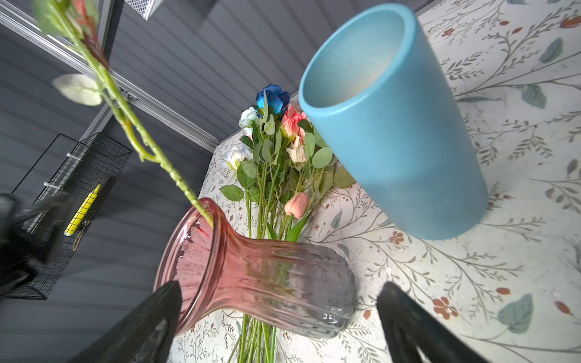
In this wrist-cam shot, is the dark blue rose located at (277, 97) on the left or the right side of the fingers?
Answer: Left
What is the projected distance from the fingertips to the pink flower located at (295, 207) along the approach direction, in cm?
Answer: 22.0 cm
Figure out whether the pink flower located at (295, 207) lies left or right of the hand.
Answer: Right
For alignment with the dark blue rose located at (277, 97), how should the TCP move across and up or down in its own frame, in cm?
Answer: 1.2 cm to the left; 4.3 cm up
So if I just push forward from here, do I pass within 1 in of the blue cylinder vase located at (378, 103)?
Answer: Nope
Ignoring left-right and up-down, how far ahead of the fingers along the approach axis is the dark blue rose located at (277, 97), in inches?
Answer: 13.7 in
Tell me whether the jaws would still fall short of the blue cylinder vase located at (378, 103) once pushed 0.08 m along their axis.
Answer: Nope
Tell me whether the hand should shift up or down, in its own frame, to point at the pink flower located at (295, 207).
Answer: Down
